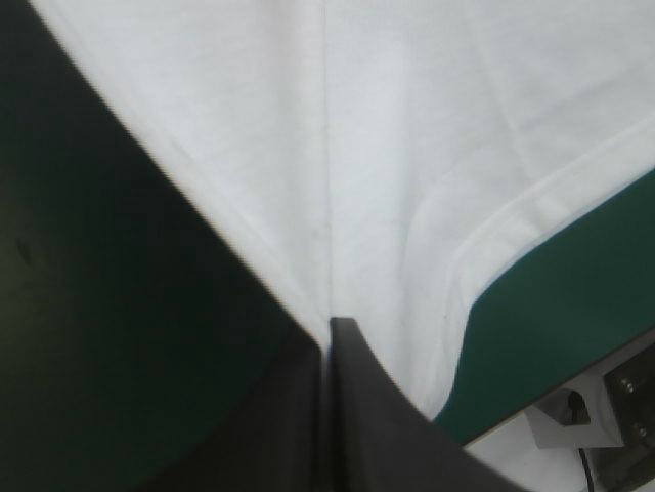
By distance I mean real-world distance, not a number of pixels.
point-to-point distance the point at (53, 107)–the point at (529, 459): 469 mm
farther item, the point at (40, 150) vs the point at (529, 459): the point at (529, 459)
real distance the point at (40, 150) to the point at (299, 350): 116 mm
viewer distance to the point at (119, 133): 165 mm
